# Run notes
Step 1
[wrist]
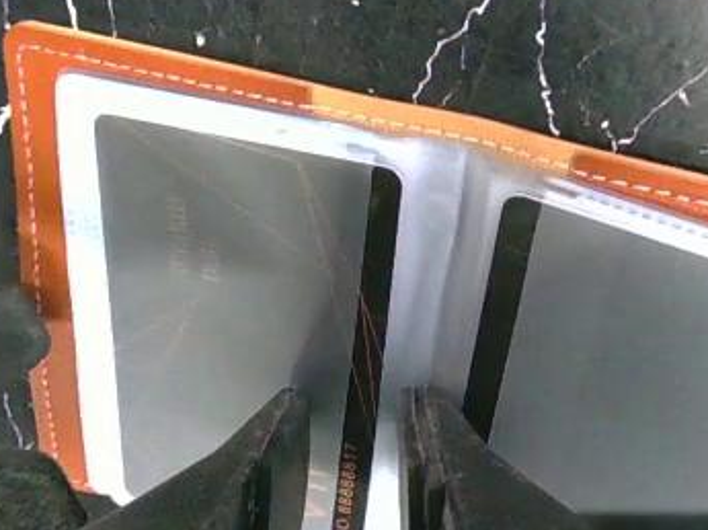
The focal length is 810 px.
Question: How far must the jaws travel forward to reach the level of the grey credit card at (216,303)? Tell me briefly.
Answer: 1.3 cm or so.

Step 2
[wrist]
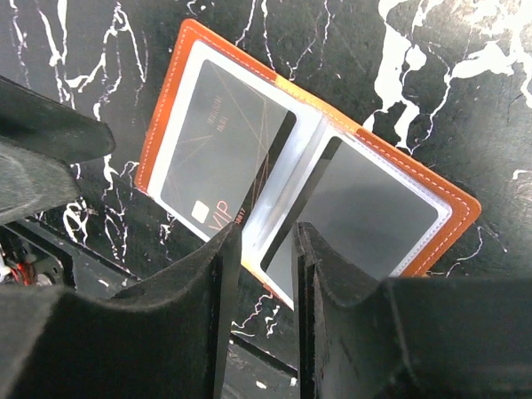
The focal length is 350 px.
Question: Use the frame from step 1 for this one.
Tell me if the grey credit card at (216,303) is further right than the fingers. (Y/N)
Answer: N

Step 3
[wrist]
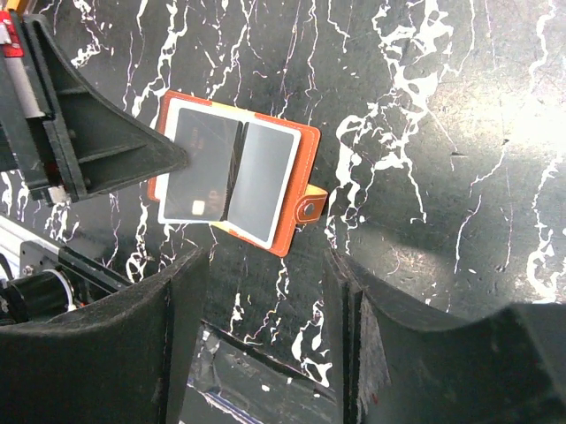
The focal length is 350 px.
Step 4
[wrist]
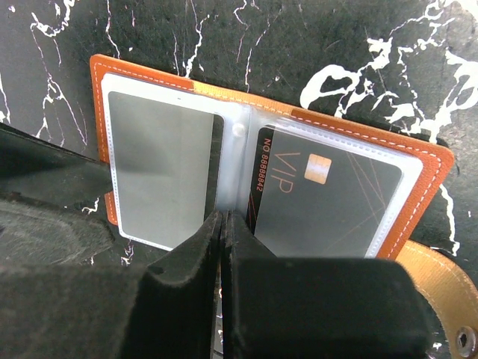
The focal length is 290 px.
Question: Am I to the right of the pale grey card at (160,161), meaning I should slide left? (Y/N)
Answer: Y

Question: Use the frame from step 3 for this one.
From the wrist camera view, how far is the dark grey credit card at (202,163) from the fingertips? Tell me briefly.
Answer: Approximately 14.6 cm.

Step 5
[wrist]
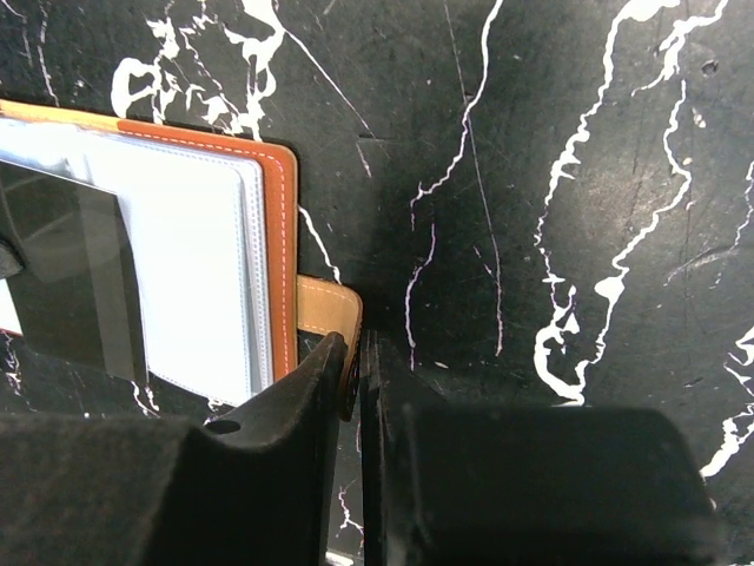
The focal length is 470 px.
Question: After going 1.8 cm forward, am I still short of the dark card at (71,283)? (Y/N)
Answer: Y

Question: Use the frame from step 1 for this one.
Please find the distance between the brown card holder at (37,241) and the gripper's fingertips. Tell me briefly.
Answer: 6.9 cm in a straight line.

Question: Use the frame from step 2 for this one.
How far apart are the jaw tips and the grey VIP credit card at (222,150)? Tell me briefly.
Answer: Something like 4.8 cm.

